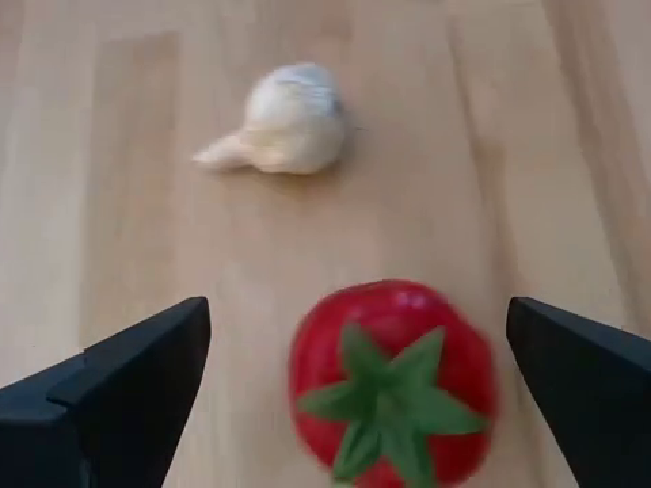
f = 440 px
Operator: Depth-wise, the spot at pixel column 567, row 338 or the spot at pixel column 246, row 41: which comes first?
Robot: spot at pixel column 567, row 338
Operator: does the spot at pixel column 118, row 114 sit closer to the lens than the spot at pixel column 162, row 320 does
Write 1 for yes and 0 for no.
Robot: 0
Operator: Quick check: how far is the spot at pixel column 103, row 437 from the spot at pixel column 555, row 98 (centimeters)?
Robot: 21.6
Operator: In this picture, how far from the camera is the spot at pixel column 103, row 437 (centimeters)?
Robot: 6.5
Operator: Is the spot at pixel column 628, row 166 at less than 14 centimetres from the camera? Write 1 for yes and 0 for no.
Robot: 0
